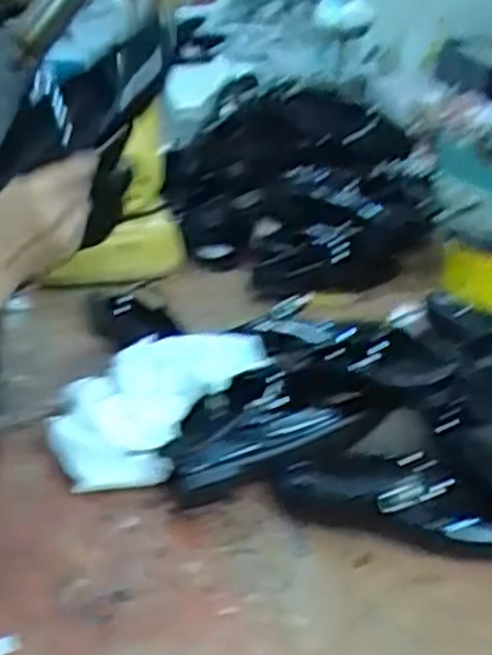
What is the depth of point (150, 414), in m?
0.776
